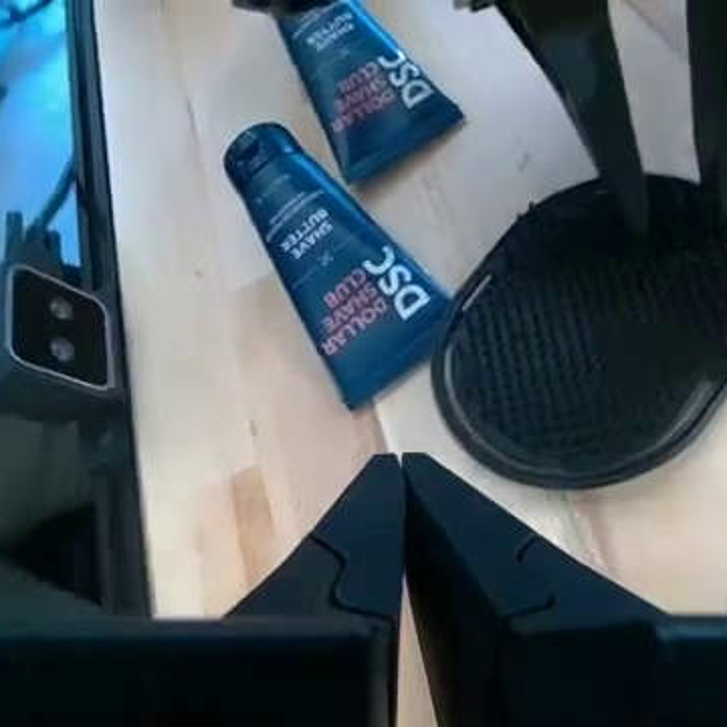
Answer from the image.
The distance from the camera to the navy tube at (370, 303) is 20 cm.
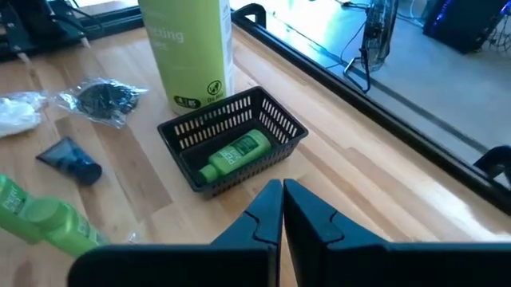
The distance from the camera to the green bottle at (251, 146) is 33 cm.
